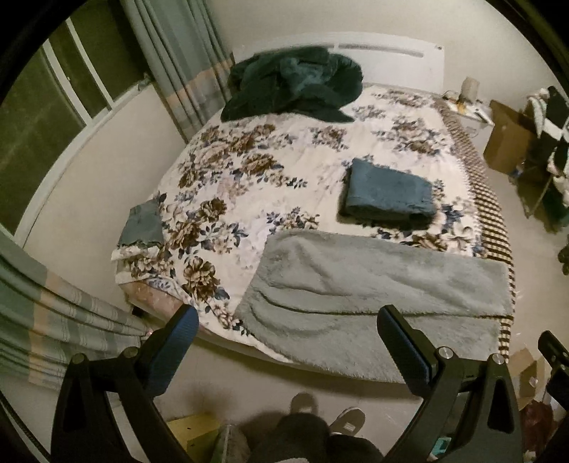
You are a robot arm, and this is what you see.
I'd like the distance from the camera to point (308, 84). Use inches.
44.0 inches
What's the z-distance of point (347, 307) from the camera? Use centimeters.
53.7 centimeters
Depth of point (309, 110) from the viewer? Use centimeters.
120.8 centimeters
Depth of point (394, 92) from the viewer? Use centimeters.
130.6 centimeters
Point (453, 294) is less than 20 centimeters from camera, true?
nope
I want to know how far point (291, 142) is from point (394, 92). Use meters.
1.114 meters
